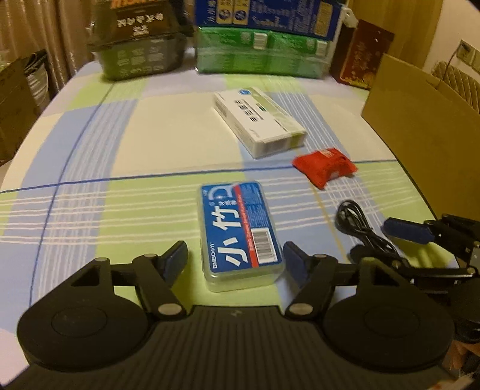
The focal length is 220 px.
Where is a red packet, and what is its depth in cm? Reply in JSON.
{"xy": [325, 168], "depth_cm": 22.4}
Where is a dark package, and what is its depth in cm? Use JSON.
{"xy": [138, 51], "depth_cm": 31.8}
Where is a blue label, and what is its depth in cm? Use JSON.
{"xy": [240, 234], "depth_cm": 14.2}
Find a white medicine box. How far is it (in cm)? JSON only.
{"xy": [259, 121], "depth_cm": 25.2}
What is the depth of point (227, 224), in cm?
14.6
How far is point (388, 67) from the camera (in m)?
0.249
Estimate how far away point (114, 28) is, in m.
0.262
